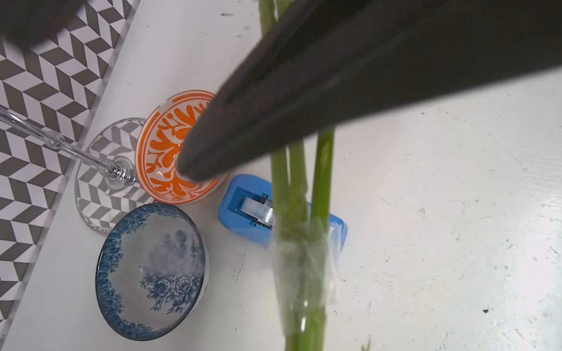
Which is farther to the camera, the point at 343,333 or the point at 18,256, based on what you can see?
the point at 18,256

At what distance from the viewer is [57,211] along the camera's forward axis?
0.395 meters

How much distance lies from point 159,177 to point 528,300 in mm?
352

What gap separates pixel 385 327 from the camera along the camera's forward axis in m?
0.240

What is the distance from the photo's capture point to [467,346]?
8.68 inches

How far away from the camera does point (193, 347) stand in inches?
11.05

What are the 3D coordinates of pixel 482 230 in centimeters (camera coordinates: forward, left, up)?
(24.5, -17.8, -4.6)

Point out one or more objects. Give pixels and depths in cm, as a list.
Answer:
- orange-patterned bowl (160, 146): 31.6 cm
- blue tape dispenser (245, 209): 26.0 cm
- blue-patterned bowl (153, 274): 29.8 cm

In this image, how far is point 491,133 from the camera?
0.882 feet

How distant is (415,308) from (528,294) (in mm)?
89

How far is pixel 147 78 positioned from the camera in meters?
0.417

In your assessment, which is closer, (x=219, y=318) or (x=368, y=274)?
(x=368, y=274)

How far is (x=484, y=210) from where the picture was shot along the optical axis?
0.820ft

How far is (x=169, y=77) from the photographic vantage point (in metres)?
0.406

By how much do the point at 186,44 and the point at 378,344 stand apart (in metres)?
0.415

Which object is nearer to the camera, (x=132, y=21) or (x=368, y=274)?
(x=368, y=274)

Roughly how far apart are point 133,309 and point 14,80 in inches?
12.20

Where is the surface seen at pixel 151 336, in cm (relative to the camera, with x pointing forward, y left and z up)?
(24.7, 11.8, -13.9)
